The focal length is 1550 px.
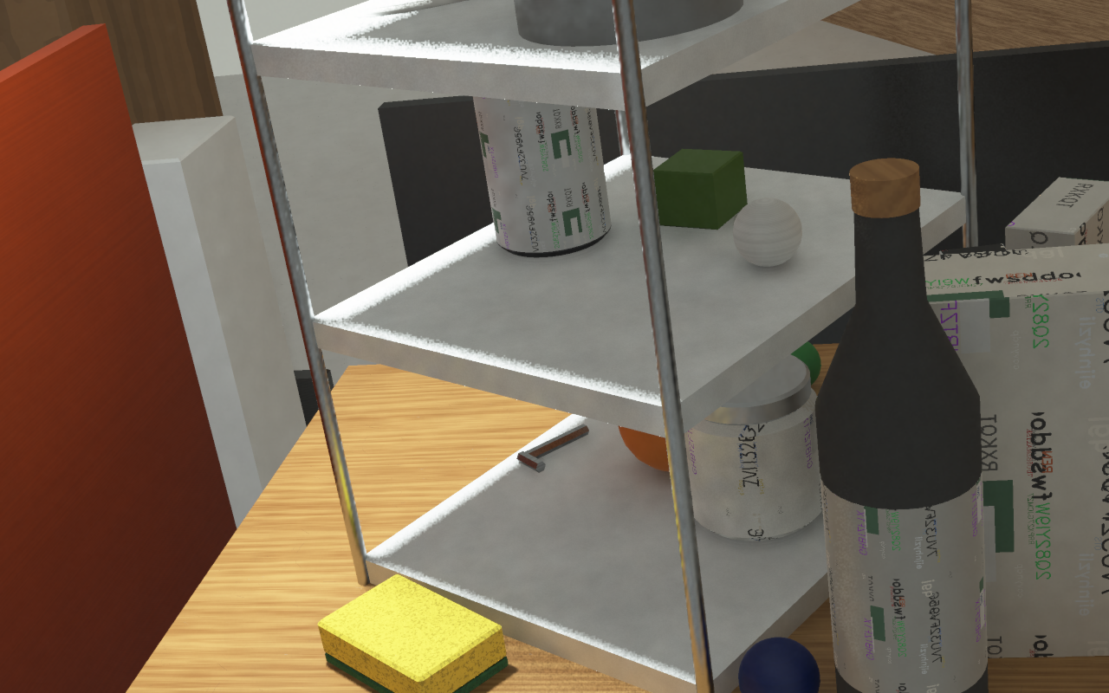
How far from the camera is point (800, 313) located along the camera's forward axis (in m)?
0.838

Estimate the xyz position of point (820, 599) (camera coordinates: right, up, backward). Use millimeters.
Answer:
(155, -148, -907)

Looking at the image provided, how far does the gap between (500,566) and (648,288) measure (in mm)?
297

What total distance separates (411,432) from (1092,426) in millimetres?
559

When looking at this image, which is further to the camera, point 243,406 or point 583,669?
point 243,406

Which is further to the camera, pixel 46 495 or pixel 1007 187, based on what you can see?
pixel 1007 187

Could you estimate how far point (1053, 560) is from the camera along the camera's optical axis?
811mm

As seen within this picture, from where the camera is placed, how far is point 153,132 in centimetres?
218.8

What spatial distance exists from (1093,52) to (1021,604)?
25.81 inches

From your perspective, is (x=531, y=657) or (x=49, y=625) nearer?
(x=531, y=657)

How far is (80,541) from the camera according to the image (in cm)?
116.2

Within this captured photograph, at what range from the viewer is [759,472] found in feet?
3.024

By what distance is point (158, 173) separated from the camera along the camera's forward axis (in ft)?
6.754

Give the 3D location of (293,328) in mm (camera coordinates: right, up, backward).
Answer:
(-581, 40, -3459)

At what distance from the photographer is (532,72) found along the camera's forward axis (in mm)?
726

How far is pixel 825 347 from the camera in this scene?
1.220 m

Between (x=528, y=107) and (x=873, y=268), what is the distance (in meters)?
0.300

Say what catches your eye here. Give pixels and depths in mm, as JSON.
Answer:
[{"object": "ball", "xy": [767, 232], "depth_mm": 878}, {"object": "block", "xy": [700, 188], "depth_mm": 960}]
